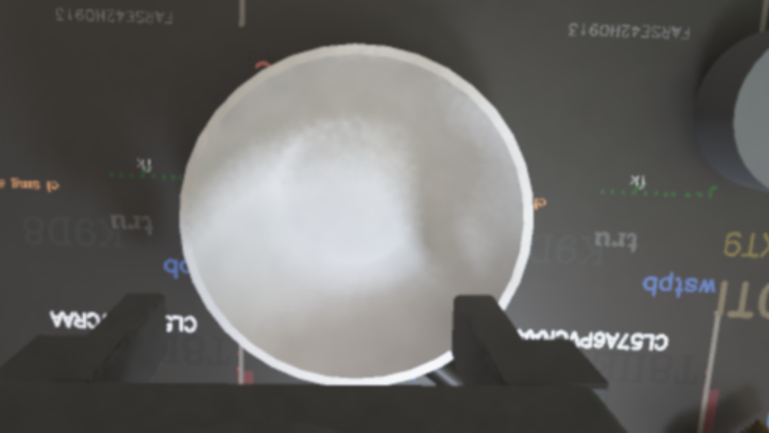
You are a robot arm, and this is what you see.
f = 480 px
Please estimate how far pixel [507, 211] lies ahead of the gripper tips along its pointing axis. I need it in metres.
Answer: 0.011 metres
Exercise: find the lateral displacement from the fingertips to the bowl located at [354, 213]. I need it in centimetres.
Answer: Right 1.6 centimetres
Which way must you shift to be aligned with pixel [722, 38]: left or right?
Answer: Right
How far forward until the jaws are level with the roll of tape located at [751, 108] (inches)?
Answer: 0.6 inches
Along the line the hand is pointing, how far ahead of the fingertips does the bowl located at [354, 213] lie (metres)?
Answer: 0.032 metres
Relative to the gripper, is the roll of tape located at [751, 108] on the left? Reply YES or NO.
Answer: NO
